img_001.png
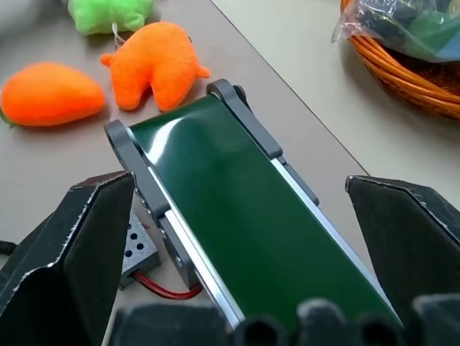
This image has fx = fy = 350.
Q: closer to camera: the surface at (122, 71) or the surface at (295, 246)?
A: Depth-wise, of the surface at (122, 71) and the surface at (295, 246), the nearer is the surface at (295, 246).
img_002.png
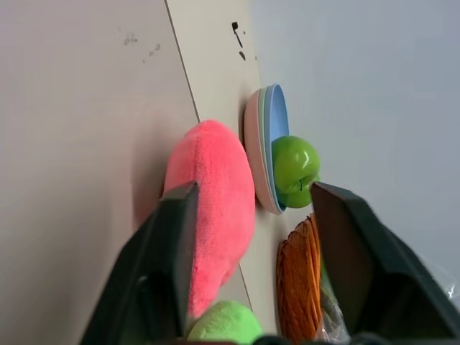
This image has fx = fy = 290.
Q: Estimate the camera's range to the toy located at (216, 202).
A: The toy located at (216, 202) has a depth from the camera of 5.3 inches.
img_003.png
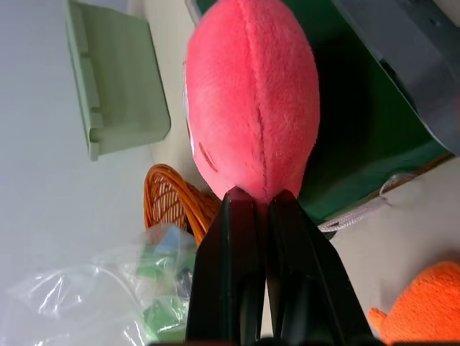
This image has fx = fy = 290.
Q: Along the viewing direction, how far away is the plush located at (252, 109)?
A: The plush located at (252, 109) appears at a camera distance of 3.0 inches.
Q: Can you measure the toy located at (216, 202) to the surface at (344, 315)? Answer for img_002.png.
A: The distance of the toy located at (216, 202) from the surface at (344, 315) is about 2.8 inches.
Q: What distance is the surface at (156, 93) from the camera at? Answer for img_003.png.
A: In camera coordinates, the surface at (156, 93) has a depth of 20.9 inches.
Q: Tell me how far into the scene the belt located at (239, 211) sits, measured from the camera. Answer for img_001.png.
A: By my estimate, the belt located at (239, 211) is 9.8 inches from the camera.
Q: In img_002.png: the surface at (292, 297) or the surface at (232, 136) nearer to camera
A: Of the surface at (292, 297) and the surface at (232, 136), the one in front from the camera's view is the surface at (232, 136).
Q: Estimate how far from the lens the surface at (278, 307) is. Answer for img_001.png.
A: The camera depth at the surface at (278, 307) is 8.5 inches.
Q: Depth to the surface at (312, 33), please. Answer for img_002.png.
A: The surface at (312, 33) lies at roughly 22.3 inches from the camera.
